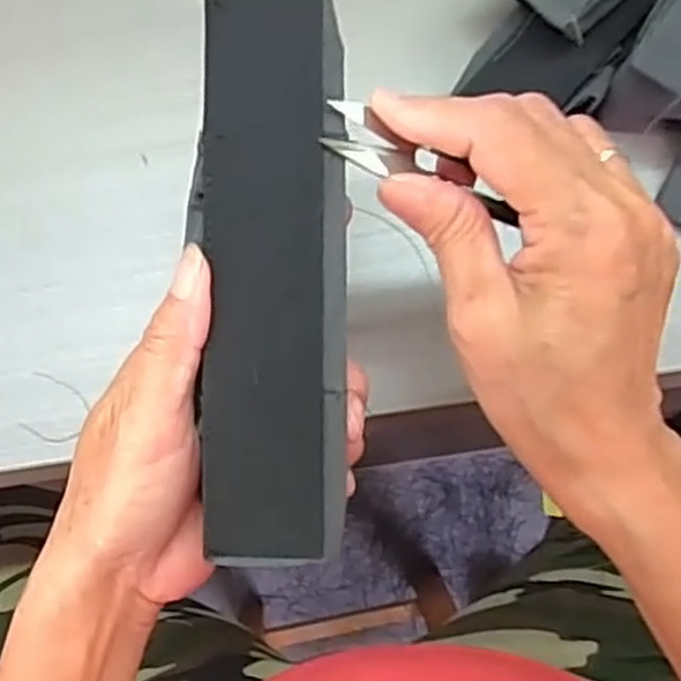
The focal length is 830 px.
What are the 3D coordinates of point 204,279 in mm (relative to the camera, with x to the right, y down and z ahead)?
(-43, -18, 257)

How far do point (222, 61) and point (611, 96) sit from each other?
192mm

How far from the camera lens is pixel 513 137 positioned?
0.800 feet

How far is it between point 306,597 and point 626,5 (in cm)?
83.5

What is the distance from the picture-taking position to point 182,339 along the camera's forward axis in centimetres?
25.3

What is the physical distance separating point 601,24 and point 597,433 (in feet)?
0.69

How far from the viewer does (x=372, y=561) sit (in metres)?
1.07

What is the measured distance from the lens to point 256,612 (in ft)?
3.35

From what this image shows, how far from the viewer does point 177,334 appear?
252 mm

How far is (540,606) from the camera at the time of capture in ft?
1.57

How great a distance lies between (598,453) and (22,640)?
0.658ft

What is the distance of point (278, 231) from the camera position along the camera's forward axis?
26.1cm

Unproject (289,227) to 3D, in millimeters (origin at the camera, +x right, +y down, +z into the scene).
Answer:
(-18, -34, 261)

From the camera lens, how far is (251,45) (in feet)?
0.88

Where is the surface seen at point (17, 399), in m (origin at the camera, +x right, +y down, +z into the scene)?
(-0.153, 0.029, 0.375)

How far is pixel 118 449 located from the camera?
254 millimetres

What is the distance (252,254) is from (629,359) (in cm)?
11.8
